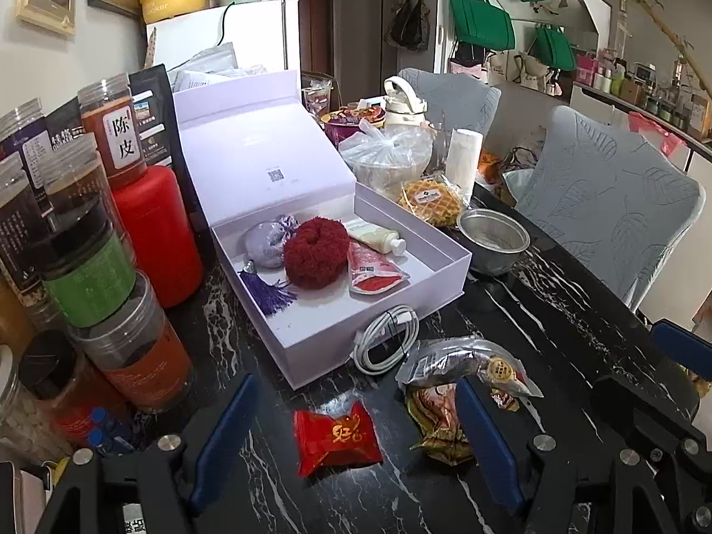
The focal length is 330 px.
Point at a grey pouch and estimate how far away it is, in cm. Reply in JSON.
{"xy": [266, 244], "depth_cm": 38.6}
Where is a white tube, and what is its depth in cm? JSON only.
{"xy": [376, 238], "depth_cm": 40.6}
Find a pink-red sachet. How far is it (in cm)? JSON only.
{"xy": [374, 275], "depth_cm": 37.7}
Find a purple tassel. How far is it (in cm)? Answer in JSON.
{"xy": [273, 291], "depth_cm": 36.6}
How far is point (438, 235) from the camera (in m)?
0.37
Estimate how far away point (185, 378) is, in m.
0.26
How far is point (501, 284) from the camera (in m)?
0.39
